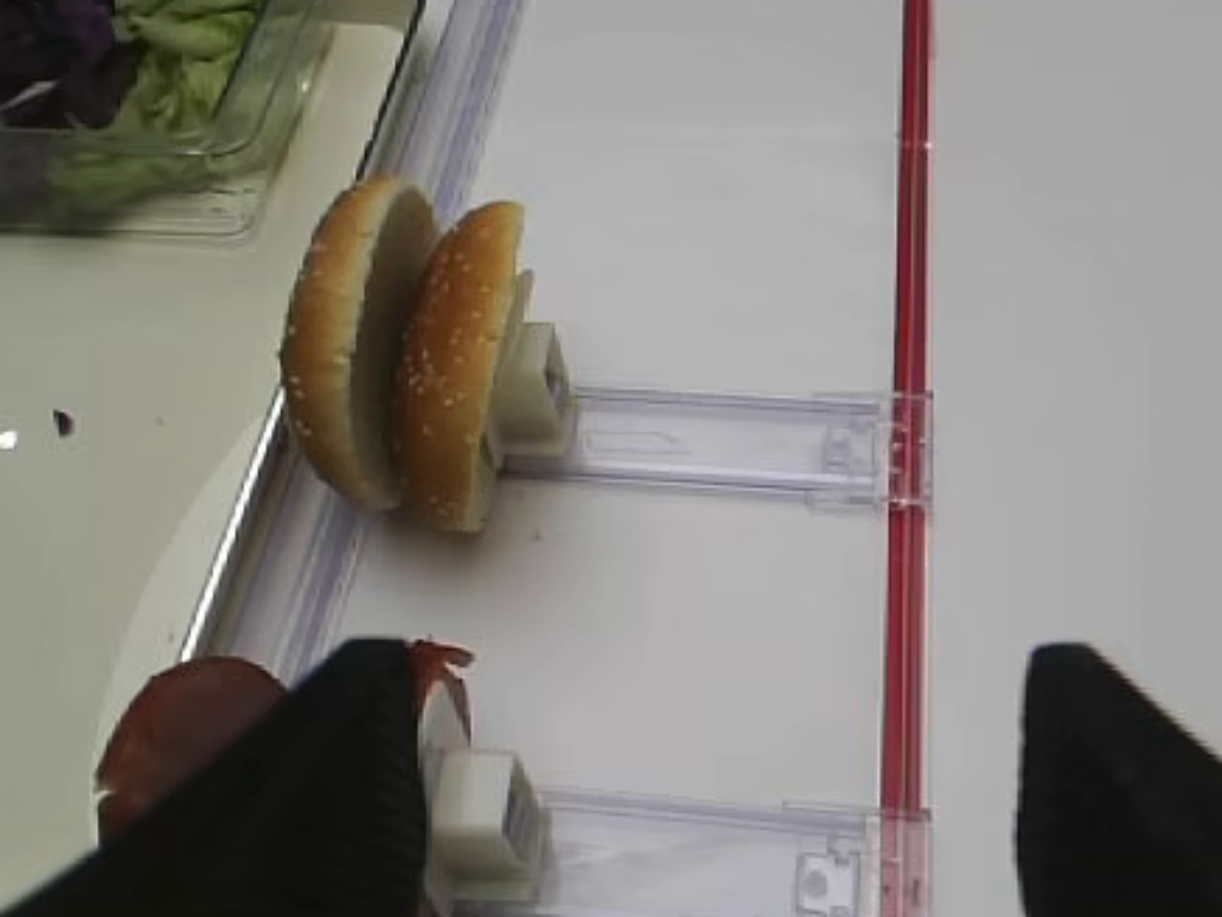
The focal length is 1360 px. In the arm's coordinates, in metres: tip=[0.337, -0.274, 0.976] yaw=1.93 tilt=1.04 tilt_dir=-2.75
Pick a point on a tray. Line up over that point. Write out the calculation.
Tray: at (63, 570)
Where the gripper would land: below the image
Gap right in the image ≈ -0.201 m
Gap up in the image ≈ 0.150 m
Image right, in the arm's axes = (cos(yaw), sin(yaw)) = (cos(1.93), sin(1.93)) = (-0.352, 0.936)
Image up, in the arm's axes = (-sin(yaw), cos(yaw)) = (-0.936, -0.352)
Move = gap right × image right + gap up × image up = -0.201 × (-0.352, 0.936) + 0.150 × (-0.936, -0.352) = (-0.070, -0.241) m
Goal = tip + move = (0.337, -0.274) + (-0.070, -0.241) = (0.267, -0.515) m
Distance to move = √((-0.070)² + (-0.241)²) = 0.251 m
Lined up before the move (within 0.02 m)? 0.251 ≥ 0.02, so no
